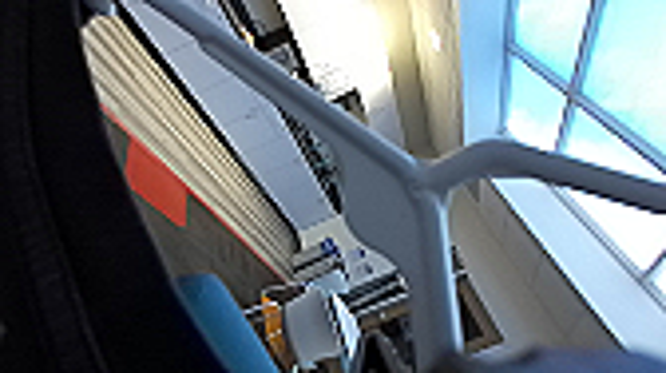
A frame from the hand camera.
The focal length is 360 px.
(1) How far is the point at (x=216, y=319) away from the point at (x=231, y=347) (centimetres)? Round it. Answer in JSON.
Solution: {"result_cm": 11}
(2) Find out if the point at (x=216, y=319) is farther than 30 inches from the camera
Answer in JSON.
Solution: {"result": true}
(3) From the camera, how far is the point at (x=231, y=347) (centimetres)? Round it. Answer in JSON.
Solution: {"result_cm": 121}
